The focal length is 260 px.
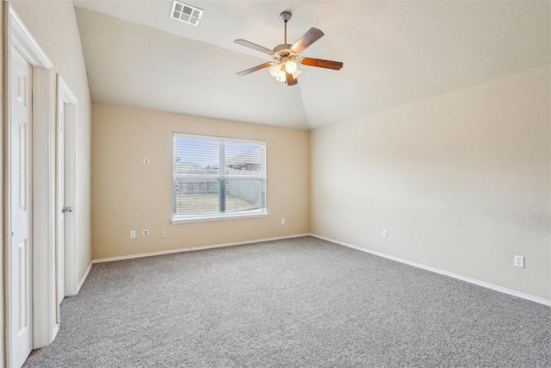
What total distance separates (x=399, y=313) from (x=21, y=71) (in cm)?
358

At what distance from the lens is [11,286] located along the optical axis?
1.51m

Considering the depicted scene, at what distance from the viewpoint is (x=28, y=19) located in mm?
1707

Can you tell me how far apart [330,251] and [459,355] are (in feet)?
9.34

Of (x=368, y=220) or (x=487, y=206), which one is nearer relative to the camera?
(x=487, y=206)

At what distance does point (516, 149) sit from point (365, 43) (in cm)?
212

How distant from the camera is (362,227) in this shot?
4816 mm

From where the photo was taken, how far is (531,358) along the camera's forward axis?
6.11 ft

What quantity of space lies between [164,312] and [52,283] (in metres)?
0.94

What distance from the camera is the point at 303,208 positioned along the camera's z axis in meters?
6.03

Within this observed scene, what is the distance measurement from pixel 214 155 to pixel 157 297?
285 centimetres

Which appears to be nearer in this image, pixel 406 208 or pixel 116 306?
pixel 116 306

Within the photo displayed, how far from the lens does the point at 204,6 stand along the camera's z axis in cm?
284

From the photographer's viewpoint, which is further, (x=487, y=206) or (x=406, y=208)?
(x=406, y=208)

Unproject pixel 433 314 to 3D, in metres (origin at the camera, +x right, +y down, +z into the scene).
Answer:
(1.48, 1.23, 2.47)

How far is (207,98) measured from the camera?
14.6 feet

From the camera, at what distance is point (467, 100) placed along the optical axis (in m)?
3.36

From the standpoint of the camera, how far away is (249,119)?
5234mm

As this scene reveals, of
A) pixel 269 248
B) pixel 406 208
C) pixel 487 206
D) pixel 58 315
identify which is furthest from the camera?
pixel 269 248

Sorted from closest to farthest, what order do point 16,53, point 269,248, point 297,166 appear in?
point 16,53
point 269,248
point 297,166

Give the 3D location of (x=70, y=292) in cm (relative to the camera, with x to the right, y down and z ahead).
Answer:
(-220, 116, 282)

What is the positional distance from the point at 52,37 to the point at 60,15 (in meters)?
0.40

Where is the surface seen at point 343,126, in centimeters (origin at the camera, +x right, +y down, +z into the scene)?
(135, -114, 520)
